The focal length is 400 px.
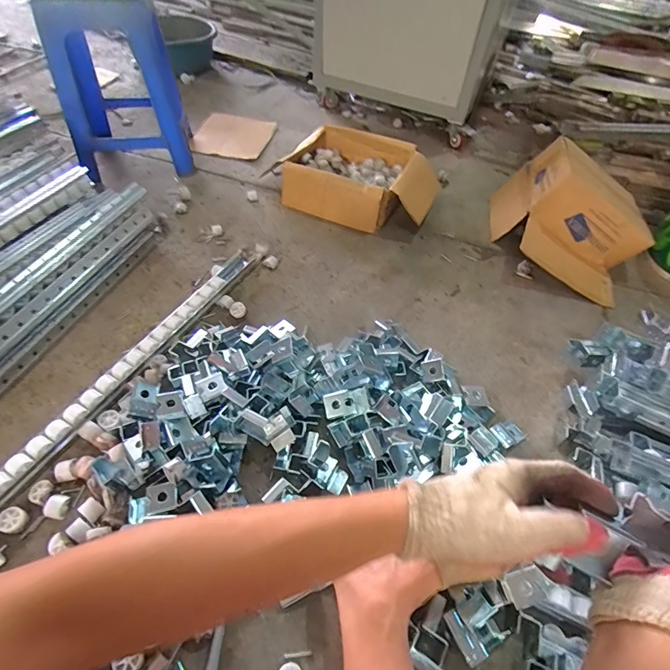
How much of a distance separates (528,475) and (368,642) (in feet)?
1.025

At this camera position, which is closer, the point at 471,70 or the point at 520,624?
the point at 520,624

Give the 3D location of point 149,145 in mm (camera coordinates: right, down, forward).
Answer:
(-614, -627, 1335)

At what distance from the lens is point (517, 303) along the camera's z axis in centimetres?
106.0

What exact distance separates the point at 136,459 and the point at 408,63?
4.982ft

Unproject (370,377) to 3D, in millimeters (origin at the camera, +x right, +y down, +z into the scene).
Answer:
(68, 82, 780)

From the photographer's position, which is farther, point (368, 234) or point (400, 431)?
point (368, 234)

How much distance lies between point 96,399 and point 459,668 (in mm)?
739

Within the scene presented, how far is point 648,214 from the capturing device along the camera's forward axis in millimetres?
1397

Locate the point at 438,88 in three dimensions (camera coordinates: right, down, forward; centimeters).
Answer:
(36.8, -87.7, 143.6)

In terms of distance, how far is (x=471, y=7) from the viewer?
48.85 inches

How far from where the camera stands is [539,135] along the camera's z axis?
1.704 meters

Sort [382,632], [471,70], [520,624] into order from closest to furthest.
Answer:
[382,632] < [520,624] < [471,70]

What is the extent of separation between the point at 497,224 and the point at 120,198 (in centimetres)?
106.8

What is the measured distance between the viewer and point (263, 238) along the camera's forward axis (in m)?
1.157

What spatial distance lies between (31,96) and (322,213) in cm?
167.9

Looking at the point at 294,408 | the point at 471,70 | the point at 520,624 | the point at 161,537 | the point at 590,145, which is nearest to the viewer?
the point at 161,537

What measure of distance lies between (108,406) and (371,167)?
3.415ft

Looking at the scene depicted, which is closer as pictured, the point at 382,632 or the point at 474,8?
the point at 382,632

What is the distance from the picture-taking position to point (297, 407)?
0.738 m

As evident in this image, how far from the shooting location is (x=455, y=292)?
1065 millimetres

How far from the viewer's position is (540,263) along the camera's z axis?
106.7 cm

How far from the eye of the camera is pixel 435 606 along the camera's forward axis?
570 millimetres
